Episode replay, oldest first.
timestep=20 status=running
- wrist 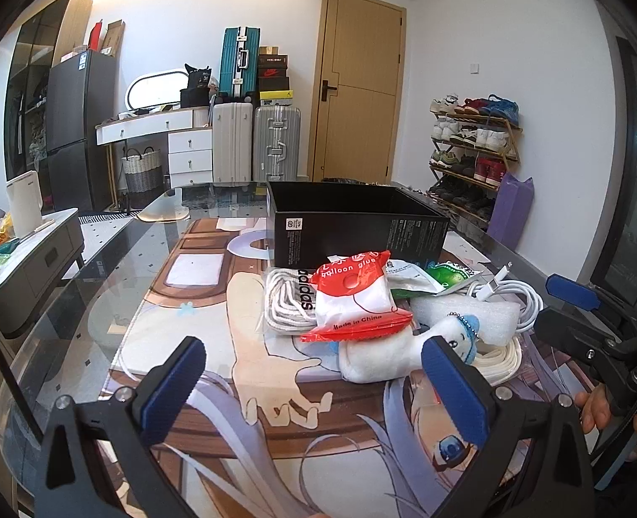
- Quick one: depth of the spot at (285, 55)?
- 1.60 metres
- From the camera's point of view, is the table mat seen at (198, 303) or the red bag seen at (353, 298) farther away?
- the table mat
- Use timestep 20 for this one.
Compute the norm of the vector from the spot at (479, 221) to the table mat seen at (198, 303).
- 1.70 metres
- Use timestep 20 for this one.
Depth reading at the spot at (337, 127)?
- 2.30 metres
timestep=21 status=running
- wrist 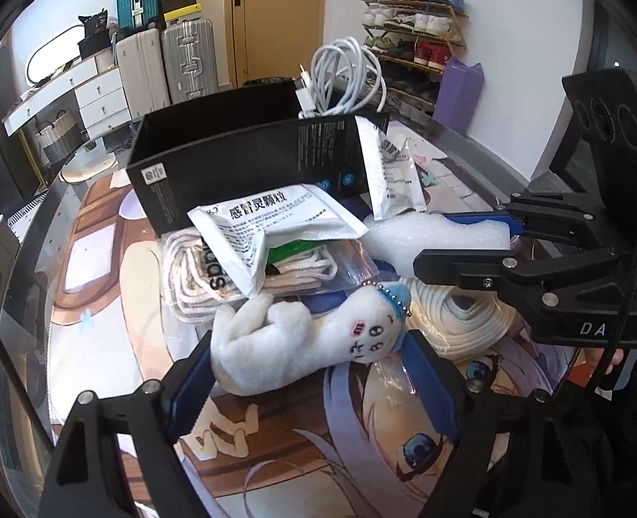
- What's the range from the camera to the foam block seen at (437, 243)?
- 0.13 metres
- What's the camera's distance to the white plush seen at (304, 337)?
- 0.10 metres
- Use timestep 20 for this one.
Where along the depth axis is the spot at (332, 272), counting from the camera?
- 0.17 metres
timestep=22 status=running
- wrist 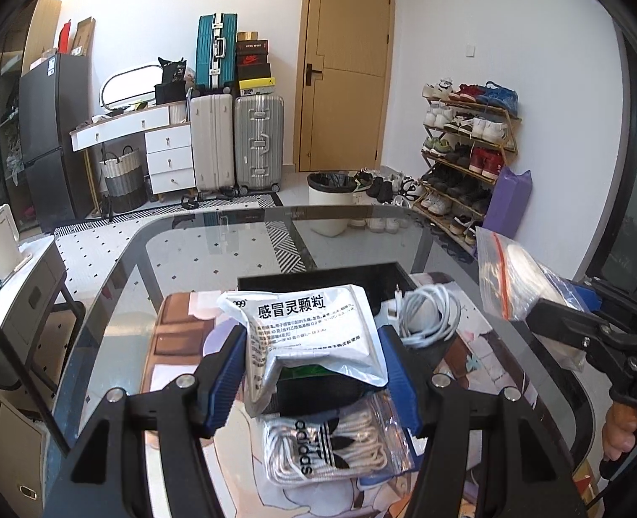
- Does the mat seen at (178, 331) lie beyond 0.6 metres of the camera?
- no
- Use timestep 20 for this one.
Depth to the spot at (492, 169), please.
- 1.23 metres
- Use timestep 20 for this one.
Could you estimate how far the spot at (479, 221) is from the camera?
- 1.43 metres
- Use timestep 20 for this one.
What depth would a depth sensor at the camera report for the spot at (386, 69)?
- 2.07 metres
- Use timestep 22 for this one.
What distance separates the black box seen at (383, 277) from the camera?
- 0.29 metres
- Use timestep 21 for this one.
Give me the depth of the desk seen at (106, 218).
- 0.18 metres
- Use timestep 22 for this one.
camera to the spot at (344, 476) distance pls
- 0.14 metres
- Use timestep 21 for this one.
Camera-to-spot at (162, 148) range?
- 0.19 metres
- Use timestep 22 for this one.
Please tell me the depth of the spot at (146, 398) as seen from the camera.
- 0.06 metres
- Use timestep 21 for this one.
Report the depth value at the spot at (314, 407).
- 0.11 metres
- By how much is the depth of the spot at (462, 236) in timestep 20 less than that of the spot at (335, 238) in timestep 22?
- 0.09 metres
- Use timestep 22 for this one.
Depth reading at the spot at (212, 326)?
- 0.28 metres
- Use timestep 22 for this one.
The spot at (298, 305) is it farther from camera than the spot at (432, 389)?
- yes
